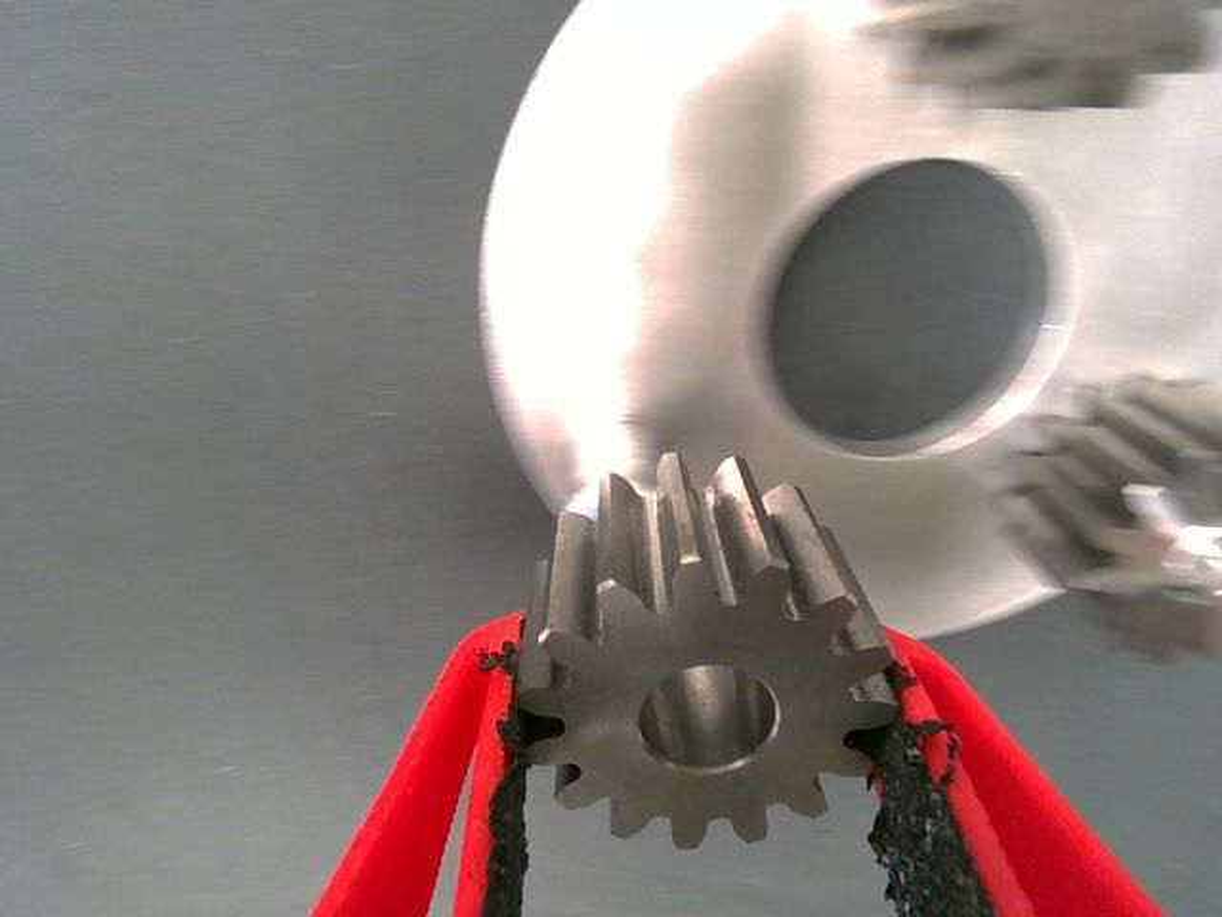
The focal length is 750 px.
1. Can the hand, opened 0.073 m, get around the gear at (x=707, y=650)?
Yes.
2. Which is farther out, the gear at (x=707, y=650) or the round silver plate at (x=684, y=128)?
The round silver plate.
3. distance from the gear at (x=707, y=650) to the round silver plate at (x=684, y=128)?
Approx. 78 mm.
